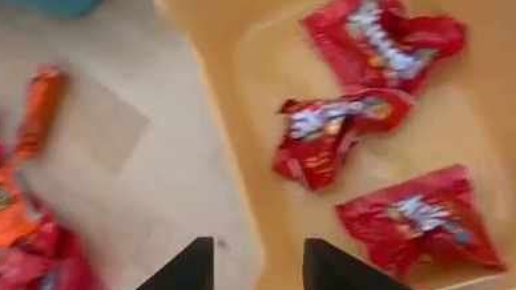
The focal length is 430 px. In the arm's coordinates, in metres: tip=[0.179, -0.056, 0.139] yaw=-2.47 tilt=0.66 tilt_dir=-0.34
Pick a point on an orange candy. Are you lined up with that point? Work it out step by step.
Orange candy: at (51, 79)
Going straight down, the gripper lands at: (337, 255)
Error right in the image ≈ -0.200 m
Error up in the image ≈ 0.129 m
Image right, in the arm's axes = (cos(yaw), sin(yaw)) = (cos(-2.47), sin(-2.47)) = (-0.783, -0.622)
Image up, in the arm's axes = (-sin(yaw), cos(yaw)) = (0.622, -0.783)
Move = error right * image right + error up * image up = -0.200 * (-0.783, -0.622) + 0.129 * (0.622, -0.783) = (0.237, 0.023) m
New position = tip + move = (0.179, -0.056) + (0.237, 0.023) = (0.416, -0.033) m
Distance to move = sqrt(0.237^2 + 0.023^2) = 0.238 m
Lined up (within 0.02 m)? 0.238 >= 0.02, so no
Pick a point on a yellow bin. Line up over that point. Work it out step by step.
Yellow bin: at (508, 116)
Going straight down, the gripper lands at: (337, 255)
Error right in the image ≈ 0.086 m
Error up in the image ≈ 0.065 m
Image right, in the arm's axes = (cos(yaw), sin(yaw)) = (cos(-2.47), sin(-2.47)) = (-0.783, -0.622)
Image up, in the arm's axes = (-sin(yaw), cos(yaw)) = (0.622, -0.783)
Move = error right * image right + error up * image up = 0.086 * (-0.783, -0.622) + 0.065 * (0.622, -0.783) = (-0.027, -0.104) m
New position = tip + move = (0.179, -0.056) + (-0.027, -0.104) = (0.152, -0.160) m
Distance to move = sqrt((-0.027)^2 + (-0.104)^2) = 0.107 m
Lined up already (within 0.02 m)? 0.107 >= 0.02, so no
